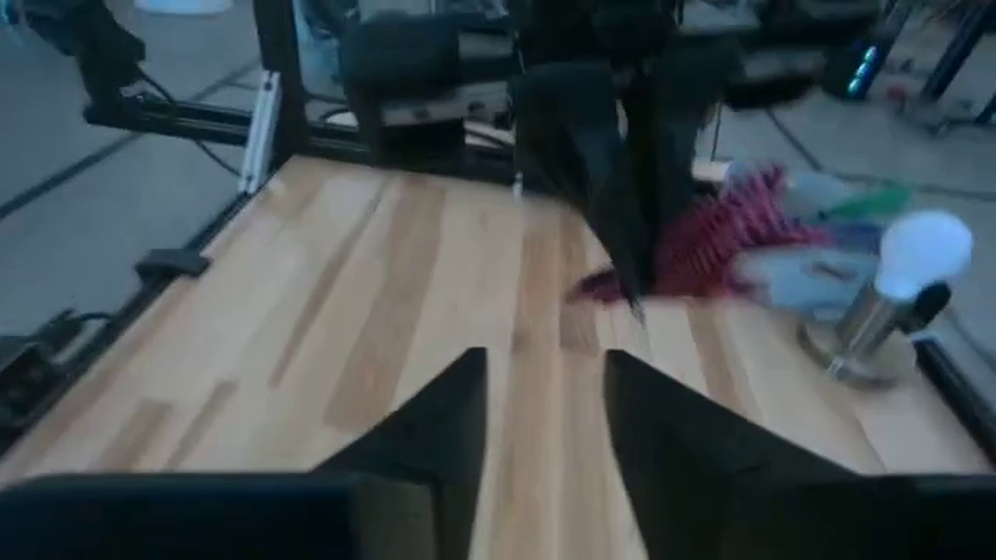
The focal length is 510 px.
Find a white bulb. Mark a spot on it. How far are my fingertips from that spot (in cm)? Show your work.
Where the fingertips would meet: pixel (548, 369), depth ≈ 10.9 cm
White bulb: pixel (925, 251), depth ≈ 41.3 cm
Ahead = object depth − fingertip depth = 41.3 − 10.9 = 30.4 cm
Right of the fingertips ≈ 34.0 cm
Down from the fingertips ≈ -4.5 cm
Straight-line distance = √(ahead² + right² + down²) = √(30.4² + 34.0² + (-4.5)²) = 45.8 cm
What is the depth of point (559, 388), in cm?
42.4
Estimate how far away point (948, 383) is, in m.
0.466
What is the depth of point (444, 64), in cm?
16.7
